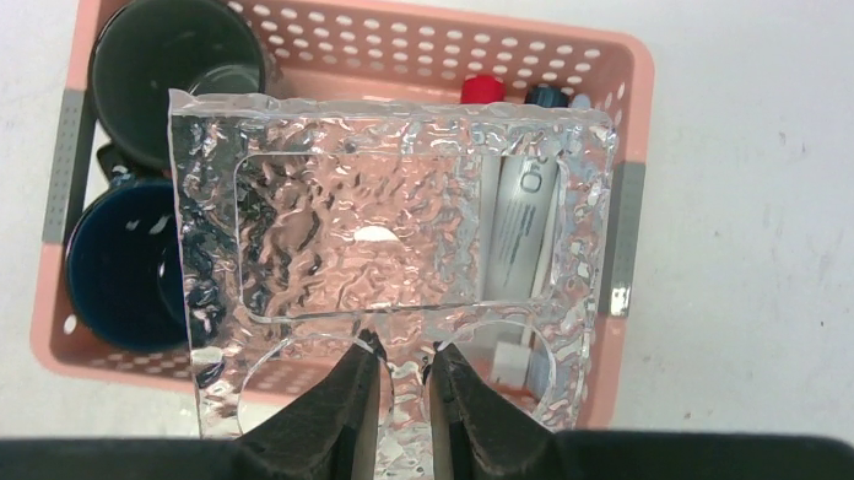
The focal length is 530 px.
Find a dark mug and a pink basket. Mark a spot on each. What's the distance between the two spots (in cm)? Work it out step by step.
Dark mug: at (120, 258), depth ≈ 29.5 cm
Pink basket: at (358, 48), depth ≈ 31.4 cm
Offset in the image plane ≈ 18.1 cm
Depth offset = 31.4 - 29.5 = 1.9 cm
Straight-line distance = √(offset in the image plane² + depth offset²) = √(18.1² + 1.9²) = 18.2 cm
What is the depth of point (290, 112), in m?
0.112
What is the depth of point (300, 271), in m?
0.126
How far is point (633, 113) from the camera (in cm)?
27.0
